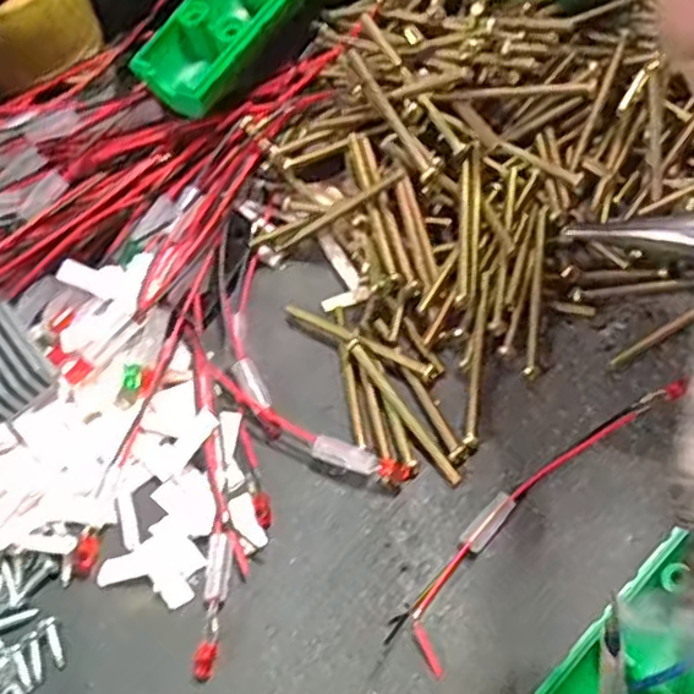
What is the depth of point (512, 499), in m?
0.228
